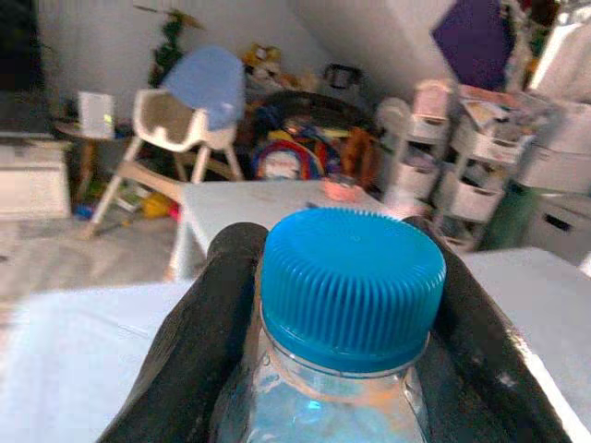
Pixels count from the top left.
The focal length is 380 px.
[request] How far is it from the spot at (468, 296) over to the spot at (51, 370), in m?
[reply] Estimated: 0.304 m.
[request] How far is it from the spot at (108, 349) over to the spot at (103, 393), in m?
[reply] Estimated: 0.040 m.
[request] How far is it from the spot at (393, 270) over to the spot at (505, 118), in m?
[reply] Estimated: 1.605 m.
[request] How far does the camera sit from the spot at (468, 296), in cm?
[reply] Its depth is about 7.2 cm.
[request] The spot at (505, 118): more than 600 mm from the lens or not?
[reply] Yes.
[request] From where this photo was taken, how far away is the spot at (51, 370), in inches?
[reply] 10.6 in or so.
